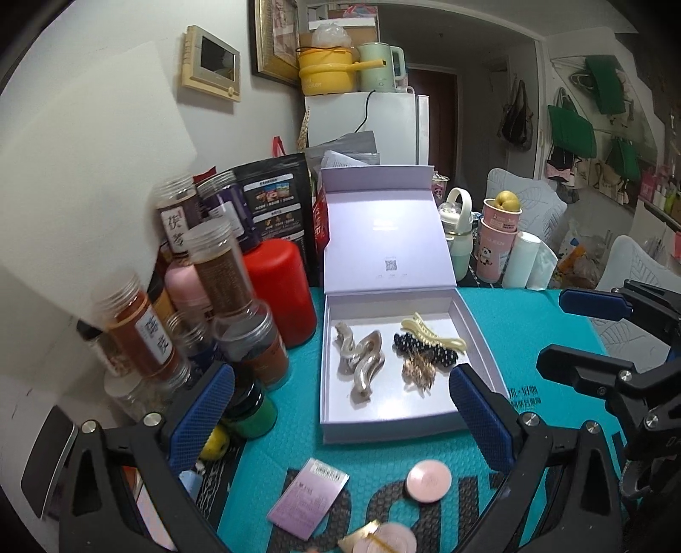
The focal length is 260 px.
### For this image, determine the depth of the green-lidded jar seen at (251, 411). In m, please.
0.260 meters

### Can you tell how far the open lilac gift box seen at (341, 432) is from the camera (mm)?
256 millimeters

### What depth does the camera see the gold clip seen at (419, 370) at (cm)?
33.4 centimeters

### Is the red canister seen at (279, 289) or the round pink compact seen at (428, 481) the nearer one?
the round pink compact

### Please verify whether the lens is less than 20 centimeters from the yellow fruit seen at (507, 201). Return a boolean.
false

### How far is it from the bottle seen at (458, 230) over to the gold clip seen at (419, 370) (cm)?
27.6 centimeters

